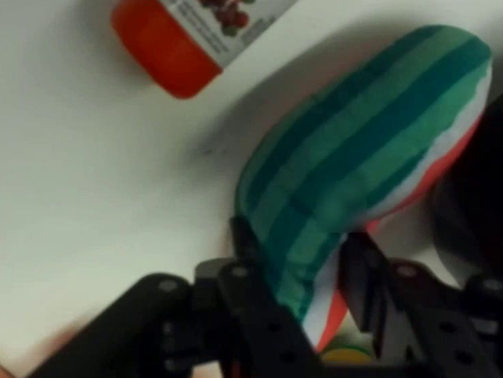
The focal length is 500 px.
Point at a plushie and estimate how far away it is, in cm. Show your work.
Location: (358, 151)
Edge pixels: (286, 115), (409, 201)
Size in the image = √((409 − 286)² + (201 − 115)²) = 150 px
Physical size ≈ 4.5 cm
Depth = focal length × physical size ÷ size in the image = 500 × 4.5 ÷ 150 = 15.0 cm
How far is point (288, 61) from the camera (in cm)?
16.0
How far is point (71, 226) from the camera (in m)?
0.18
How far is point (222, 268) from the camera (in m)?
0.13
